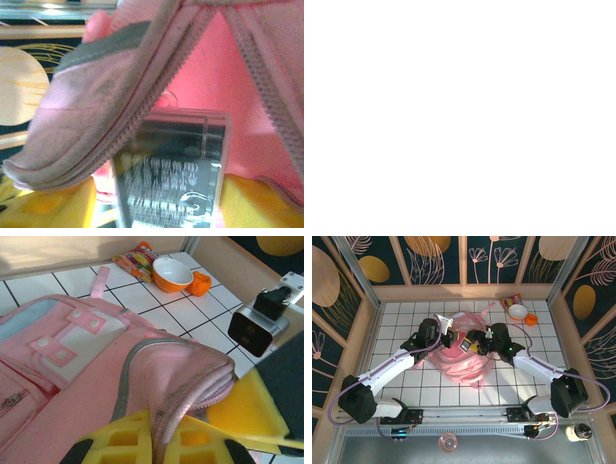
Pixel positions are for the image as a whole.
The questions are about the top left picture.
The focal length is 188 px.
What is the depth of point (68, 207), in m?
0.068
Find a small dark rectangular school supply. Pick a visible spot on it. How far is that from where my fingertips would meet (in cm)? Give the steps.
Where the fingertips would meet: at (156, 185), depth ≈ 9.3 cm
Small dark rectangular school supply: at (170, 175), depth ≈ 7.8 cm
Ahead = object depth − fingertip depth = 7.8 − 9.3 = -1.5 cm
Right of the fingertips ≈ 0.6 cm
Down from the fingertips ≈ -1.0 cm
Straight-line distance = √(ahead² + right² + down²) = √((-1.5)² + 0.6² + (-1.0)²) = 1.9 cm
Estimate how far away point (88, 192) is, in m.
0.086
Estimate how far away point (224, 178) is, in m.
0.084
